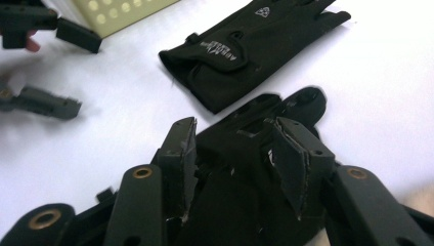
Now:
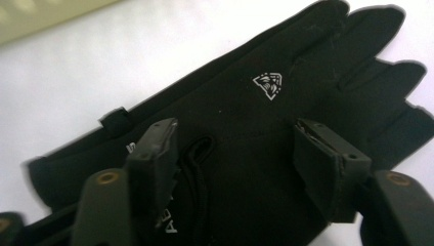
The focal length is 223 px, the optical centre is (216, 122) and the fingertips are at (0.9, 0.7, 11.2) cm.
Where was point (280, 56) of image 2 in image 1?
[266, 1]
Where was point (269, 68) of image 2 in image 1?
[262, 6]
